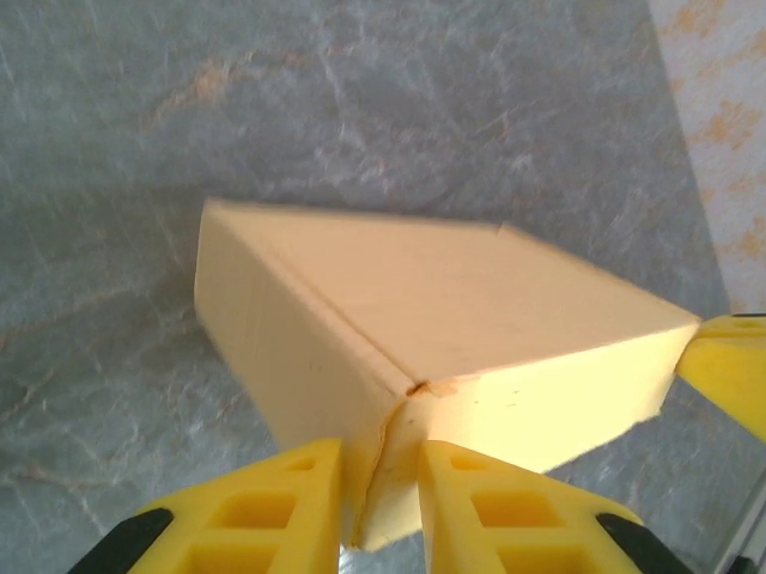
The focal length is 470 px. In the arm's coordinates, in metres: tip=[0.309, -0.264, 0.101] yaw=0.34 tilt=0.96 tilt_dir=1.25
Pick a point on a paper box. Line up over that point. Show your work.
Paper box: pixel (384, 334)
Where the gripper would land: (383, 462)
Offset right in the image ≈ -0.001 m
Offset up in the image ≈ 0.025 m
Image right, in the arm's axes = (cos(yaw), sin(yaw)) = (cos(0.34), sin(0.34)) = (0.943, 0.333)
Image up, in the arm's axes = (-sin(yaw), cos(yaw)) = (-0.333, 0.943)
Move = offset right · image right + offset up · image up = -0.001 · (0.943, 0.333) + 0.025 · (-0.333, 0.943) = (-0.009, 0.023) m
New position = tip + move = (0.309, -0.264) + (-0.009, 0.023) = (0.300, -0.241) m
Distance to move = √((-0.009)² + 0.023²) = 0.025 m
Already lined up (within 0.02 m)? 0.025 ≥ 0.02, so no
